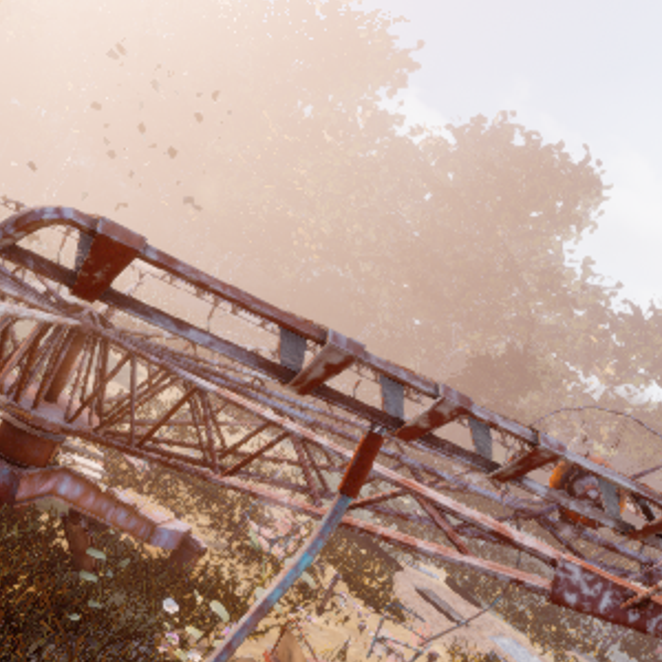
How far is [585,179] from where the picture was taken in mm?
59041

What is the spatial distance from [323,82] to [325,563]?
5800 cm

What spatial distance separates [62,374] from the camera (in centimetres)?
586

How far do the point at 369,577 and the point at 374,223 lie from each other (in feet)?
217

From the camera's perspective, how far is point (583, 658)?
63.5ft

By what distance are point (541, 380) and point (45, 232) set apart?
36947 mm

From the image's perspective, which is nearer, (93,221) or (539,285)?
(93,221)

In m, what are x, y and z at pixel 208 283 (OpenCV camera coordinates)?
(-0.24, -0.09, 1.30)

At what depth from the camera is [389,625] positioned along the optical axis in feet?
43.0

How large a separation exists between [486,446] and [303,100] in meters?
70.4

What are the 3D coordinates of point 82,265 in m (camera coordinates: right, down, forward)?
(-0.46, -0.12, 1.24)

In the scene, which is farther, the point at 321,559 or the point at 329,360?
the point at 321,559

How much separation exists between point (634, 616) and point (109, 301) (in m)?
1.98

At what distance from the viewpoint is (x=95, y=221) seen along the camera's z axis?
1.20 meters

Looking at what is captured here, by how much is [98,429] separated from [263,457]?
1.50 m

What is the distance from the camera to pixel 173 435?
17834 millimetres

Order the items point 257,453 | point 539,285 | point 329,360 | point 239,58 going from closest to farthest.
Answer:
point 329,360 → point 257,453 → point 539,285 → point 239,58

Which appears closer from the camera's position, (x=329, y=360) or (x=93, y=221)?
(x=93, y=221)

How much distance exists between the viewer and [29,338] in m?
3.76

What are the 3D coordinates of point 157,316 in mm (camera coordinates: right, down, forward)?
(-353, -29, 1382)

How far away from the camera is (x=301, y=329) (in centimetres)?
140

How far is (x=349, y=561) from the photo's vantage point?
52.6ft

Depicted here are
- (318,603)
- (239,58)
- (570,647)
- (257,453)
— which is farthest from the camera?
(239,58)
